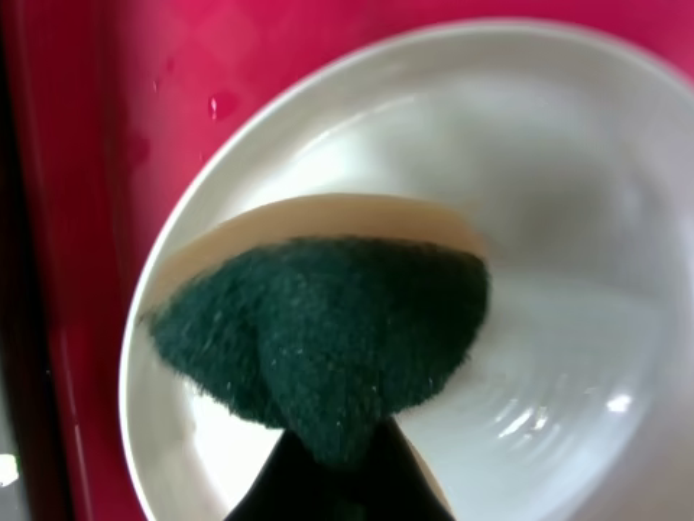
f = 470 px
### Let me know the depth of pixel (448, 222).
I'd say 13.1 cm.

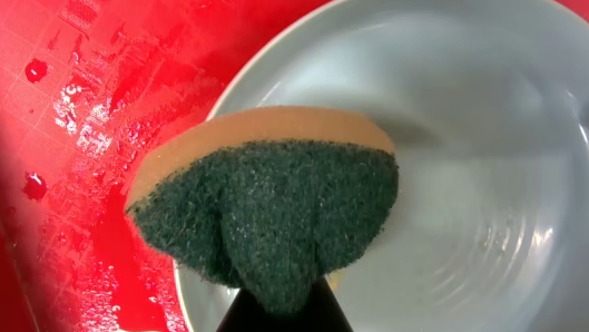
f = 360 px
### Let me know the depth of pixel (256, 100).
I'd say 12.8 cm.

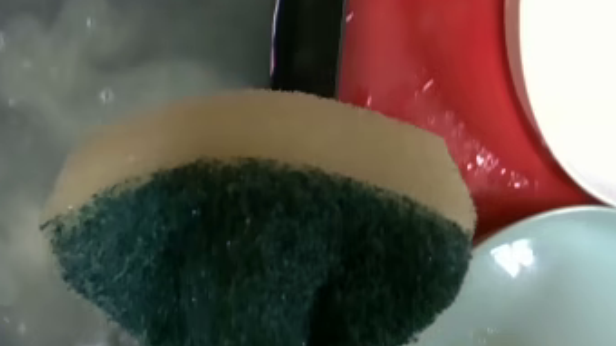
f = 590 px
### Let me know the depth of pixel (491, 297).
I'd say 24.2 cm.

